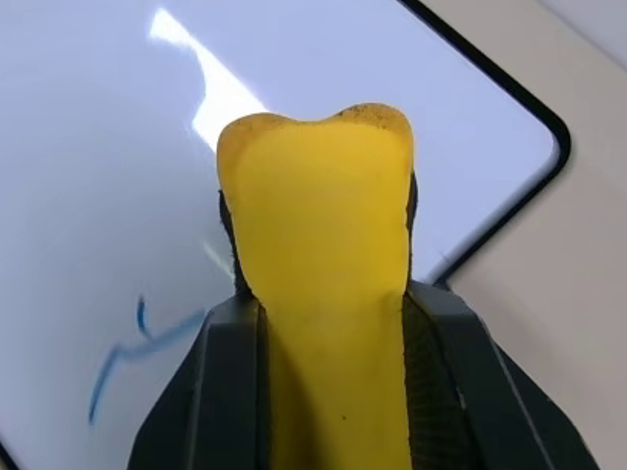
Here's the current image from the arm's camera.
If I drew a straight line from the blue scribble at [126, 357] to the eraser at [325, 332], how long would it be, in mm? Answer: Estimated: 126 millimeters.
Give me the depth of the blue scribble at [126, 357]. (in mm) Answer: Depth: 197 millimeters.
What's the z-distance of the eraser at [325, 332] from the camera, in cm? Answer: I'd say 9.2 centimeters.
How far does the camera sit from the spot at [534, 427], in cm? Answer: Close to 6.7 centimeters.
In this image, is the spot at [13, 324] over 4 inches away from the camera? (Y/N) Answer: Y
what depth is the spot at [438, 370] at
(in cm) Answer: Roughly 7.6 centimeters from the viewpoint.
